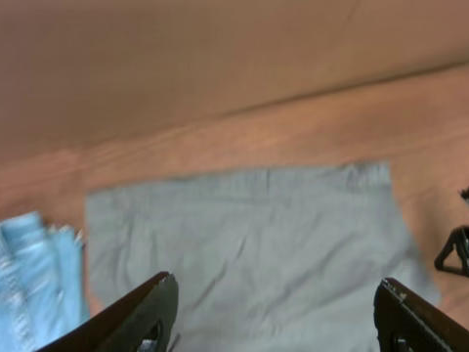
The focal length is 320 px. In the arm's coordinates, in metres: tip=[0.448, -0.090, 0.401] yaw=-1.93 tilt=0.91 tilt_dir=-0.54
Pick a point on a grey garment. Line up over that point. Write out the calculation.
Grey garment: pixel (278, 241)
Where the gripper would land: (213, 316)
Error right in the picture ≈ 0.096 m
Error up in the picture ≈ 0.117 m
Picture right, in the arm's axes = (cos(yaw), sin(yaw)) = (cos(-1.93), sin(-1.93)) = (-0.352, -0.936)
Picture up, in the arm's axes = (-sin(yaw), cos(yaw)) = (0.936, -0.352)
Move = error right * picture right + error up * picture up = 0.096 * (-0.352, -0.936) + 0.117 * (0.936, -0.352) = (0.076, -0.131) m
Goal = tip + move = (0.448, -0.090) + (0.076, -0.131) = (0.524, -0.221) m
Distance to move = sqrt(0.076^2 + (-0.131)^2) = 0.151 m
Lined up before the move (within 0.02 m)? 0.151 >= 0.02, so no
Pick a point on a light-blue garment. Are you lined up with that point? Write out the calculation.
Light-blue garment: pixel (24, 296)
Where the gripper would land: (213, 316)
Error right in the picture ≈ -0.231 m
Error up in the picture ≈ 0.019 m
Picture right, in the arm's axes = (cos(yaw), sin(yaw)) = (cos(-1.93), sin(-1.93)) = (-0.352, -0.936)
Picture up, in the arm's axes = (-sin(yaw), cos(yaw)) = (0.936, -0.352)
Move = error right * picture right + error up * picture up = -0.231 * (-0.352, -0.936) + 0.019 * (0.936, -0.352) = (0.099, 0.210) m
Goal = tip + move = (0.448, -0.090) + (0.099, 0.210) = (0.547, 0.120) m
Distance to move = sqrt(0.099^2 + 0.210^2) = 0.232 m
Lined up (within 0.02 m)? 0.232 >= 0.02, so no
